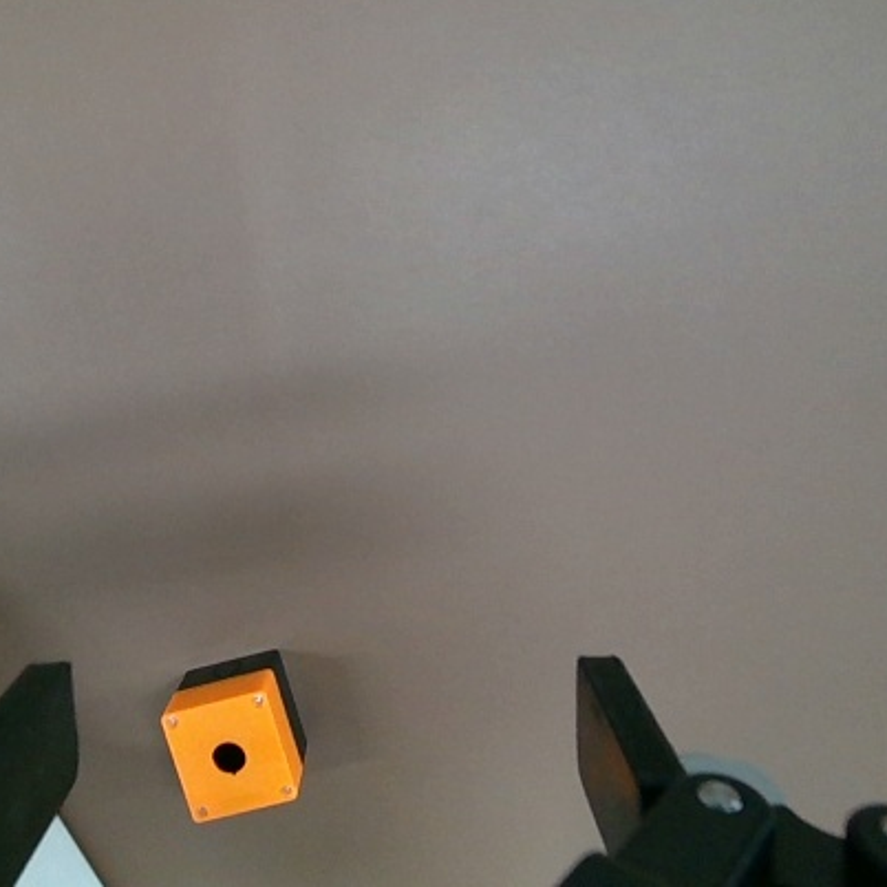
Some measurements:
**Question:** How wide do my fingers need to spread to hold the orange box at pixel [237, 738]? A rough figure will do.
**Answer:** approx. 87 millimeters

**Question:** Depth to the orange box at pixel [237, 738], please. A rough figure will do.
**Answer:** approx. 553 millimeters

